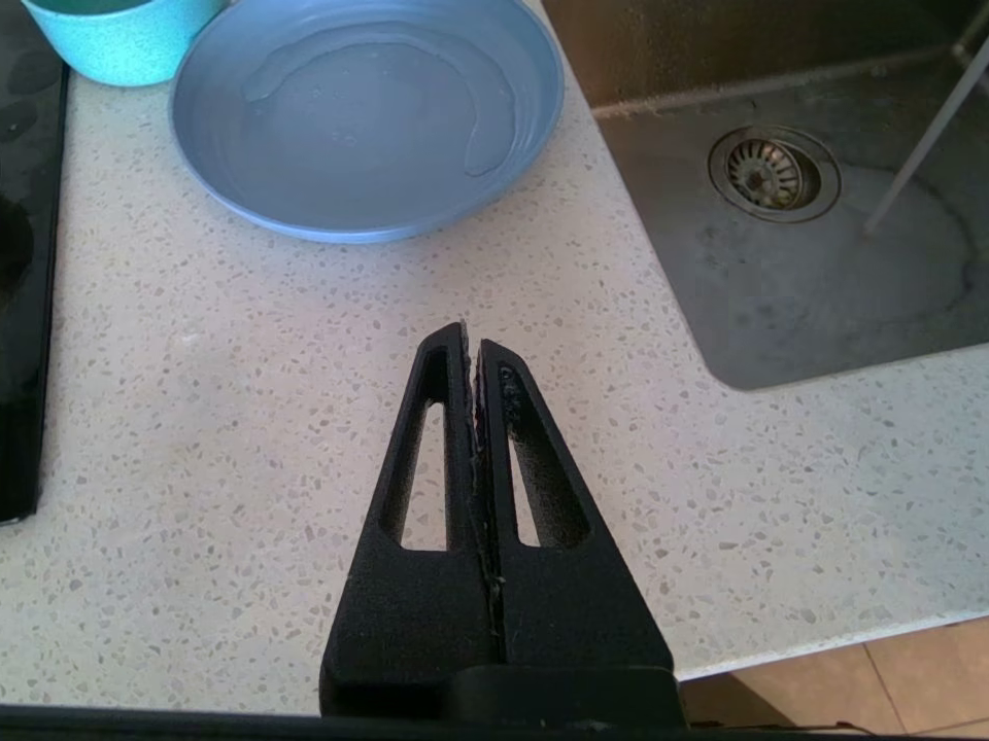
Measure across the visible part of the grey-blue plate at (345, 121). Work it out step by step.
Real size ≈ 20.1 cm
Opposite edges: (172, 121), (555, 121)
Size in pixels = 555 − 172 = 383 px
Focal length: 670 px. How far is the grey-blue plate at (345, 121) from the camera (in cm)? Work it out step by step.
Depth = focal length × real size ÷ size in pixels = 670 × 20.1 ÷ 383 = 35.2 cm
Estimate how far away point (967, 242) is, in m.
0.575
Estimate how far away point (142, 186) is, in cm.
36.2
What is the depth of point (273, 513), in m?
0.272
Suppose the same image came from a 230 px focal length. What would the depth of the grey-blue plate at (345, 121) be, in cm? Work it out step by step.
Depth = focal length × real size ÷ size in pixels = 230 × 20.1 ÷ 383 = 12.1 cm
